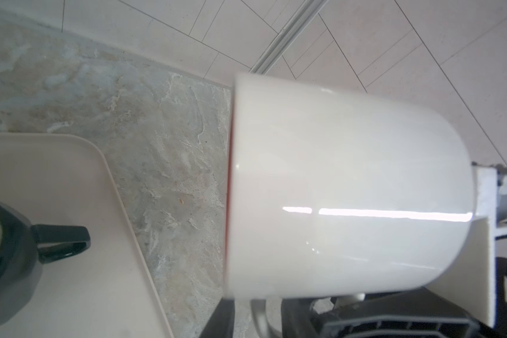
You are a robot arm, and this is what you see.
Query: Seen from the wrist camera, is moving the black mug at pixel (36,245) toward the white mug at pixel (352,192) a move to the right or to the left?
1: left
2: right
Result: 2: right
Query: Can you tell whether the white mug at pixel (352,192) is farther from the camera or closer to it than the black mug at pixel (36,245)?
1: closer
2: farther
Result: 1: closer
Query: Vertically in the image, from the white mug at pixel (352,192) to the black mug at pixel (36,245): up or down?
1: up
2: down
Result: 2: down
